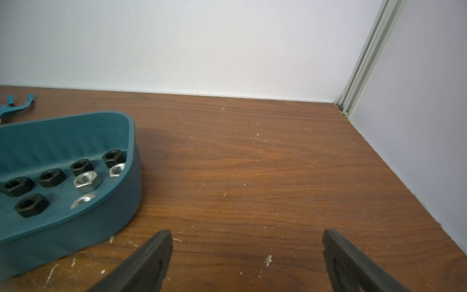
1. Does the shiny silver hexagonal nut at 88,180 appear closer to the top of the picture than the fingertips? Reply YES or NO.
YES
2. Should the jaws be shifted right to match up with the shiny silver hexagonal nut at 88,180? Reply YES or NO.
NO
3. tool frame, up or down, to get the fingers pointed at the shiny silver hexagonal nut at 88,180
down
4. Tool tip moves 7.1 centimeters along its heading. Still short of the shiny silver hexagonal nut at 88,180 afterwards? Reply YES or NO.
YES
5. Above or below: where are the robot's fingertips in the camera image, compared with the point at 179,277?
above
